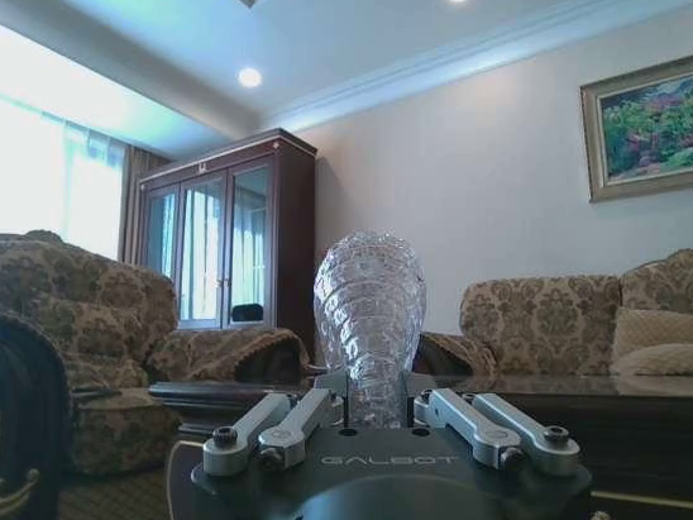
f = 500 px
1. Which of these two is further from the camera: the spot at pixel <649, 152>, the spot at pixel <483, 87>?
the spot at pixel <483, 87>
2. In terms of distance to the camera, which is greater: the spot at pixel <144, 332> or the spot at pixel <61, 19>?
the spot at pixel <61, 19>
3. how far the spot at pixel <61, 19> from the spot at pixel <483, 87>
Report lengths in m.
roughly 2.48 meters
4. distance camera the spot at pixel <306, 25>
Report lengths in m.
roughly 2.95 meters
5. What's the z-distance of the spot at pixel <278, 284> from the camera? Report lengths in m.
roughly 3.13 meters
